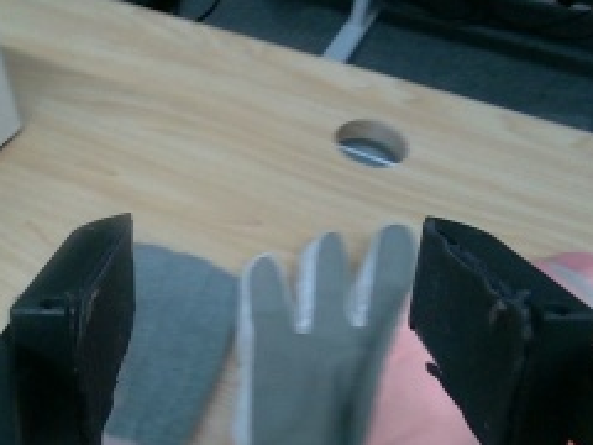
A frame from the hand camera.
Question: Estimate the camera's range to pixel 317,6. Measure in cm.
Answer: approximately 175.3 cm

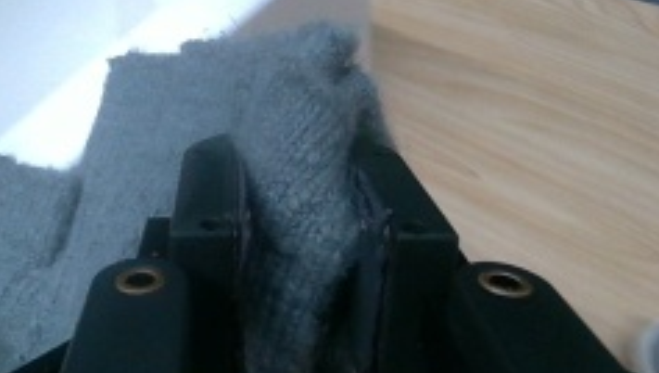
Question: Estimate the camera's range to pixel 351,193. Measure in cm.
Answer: approximately 8.9 cm

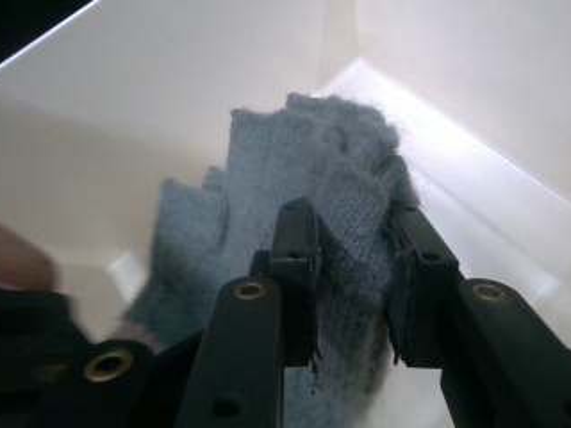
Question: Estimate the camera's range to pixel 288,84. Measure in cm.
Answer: approximately 26.5 cm

